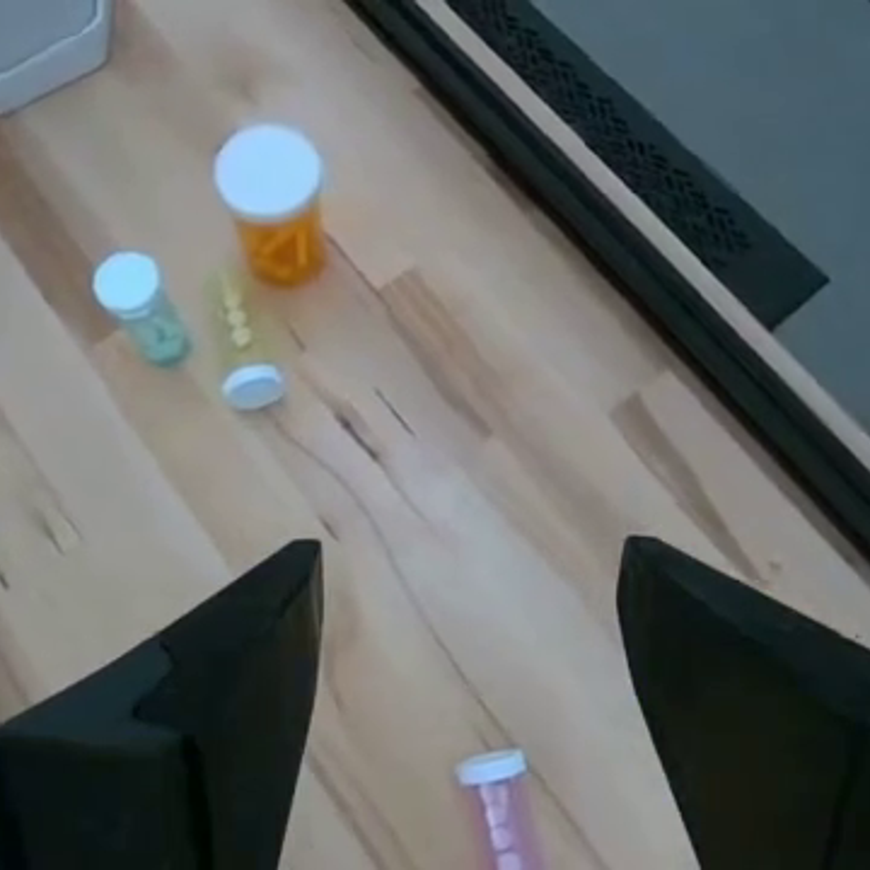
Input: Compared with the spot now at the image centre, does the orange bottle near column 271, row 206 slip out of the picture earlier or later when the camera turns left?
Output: later
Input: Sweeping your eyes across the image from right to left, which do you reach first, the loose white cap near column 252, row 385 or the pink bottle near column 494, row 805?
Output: the pink bottle
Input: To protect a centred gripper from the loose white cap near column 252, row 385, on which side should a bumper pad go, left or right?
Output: left
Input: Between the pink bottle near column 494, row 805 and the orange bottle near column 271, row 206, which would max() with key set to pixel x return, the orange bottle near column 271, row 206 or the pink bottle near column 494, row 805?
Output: the pink bottle
